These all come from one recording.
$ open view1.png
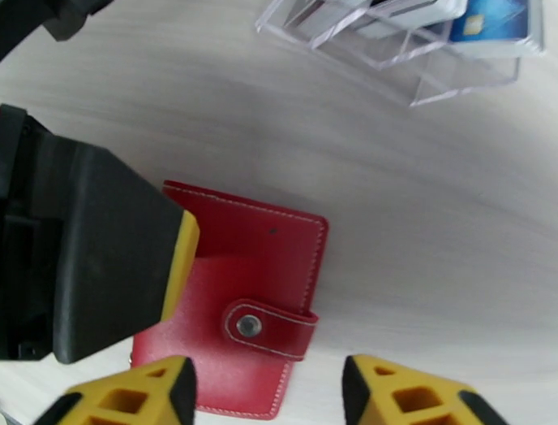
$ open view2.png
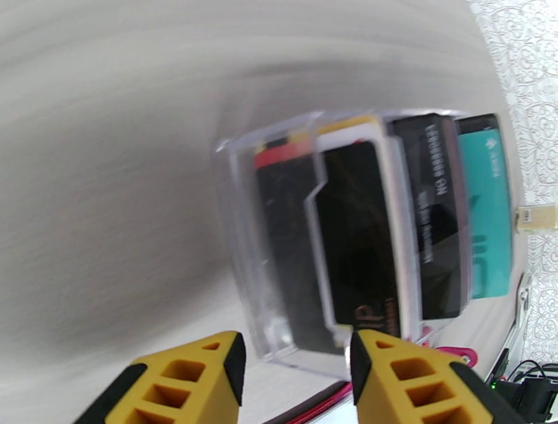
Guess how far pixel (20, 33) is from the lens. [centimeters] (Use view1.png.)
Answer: roughly 7.1cm
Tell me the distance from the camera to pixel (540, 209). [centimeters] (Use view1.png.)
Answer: roughly 16.1cm
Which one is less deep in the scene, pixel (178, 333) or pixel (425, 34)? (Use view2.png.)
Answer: pixel (178, 333)
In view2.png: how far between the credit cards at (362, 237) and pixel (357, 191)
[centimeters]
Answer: roughly 1.6cm
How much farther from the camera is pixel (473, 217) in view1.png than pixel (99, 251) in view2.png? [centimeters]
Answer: 6.9cm
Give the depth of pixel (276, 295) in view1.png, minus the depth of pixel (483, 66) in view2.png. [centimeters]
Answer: -24.7cm
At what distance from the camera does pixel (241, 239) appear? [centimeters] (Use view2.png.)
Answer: roughly 12.5cm
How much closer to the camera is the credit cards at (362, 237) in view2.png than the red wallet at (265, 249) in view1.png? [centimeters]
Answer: 4.3cm
